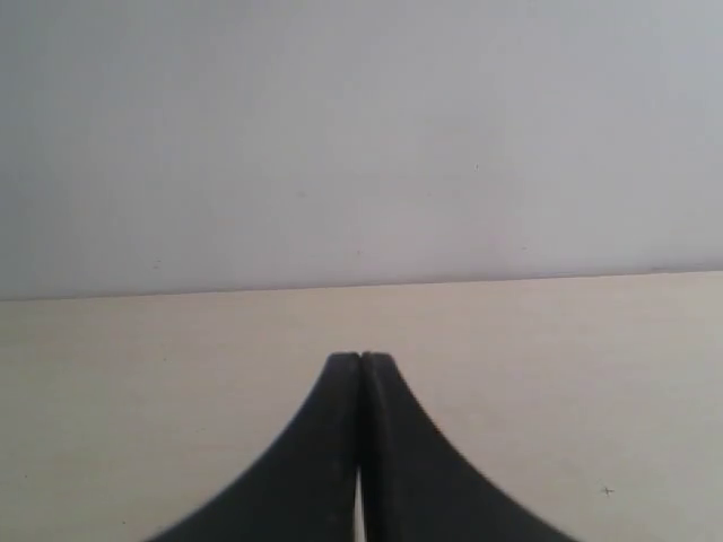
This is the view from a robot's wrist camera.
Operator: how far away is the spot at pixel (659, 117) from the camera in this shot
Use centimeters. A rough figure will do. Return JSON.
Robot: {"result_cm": 75}
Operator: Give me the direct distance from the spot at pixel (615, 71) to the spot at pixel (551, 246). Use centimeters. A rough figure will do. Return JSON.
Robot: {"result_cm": 25}
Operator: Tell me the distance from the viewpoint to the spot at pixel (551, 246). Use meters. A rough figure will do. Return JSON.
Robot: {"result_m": 0.81}
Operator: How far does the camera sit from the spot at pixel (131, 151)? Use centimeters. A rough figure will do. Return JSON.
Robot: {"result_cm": 61}
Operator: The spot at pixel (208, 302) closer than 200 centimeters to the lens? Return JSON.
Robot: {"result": true}
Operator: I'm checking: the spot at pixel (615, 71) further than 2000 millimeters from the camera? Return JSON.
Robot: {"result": false}
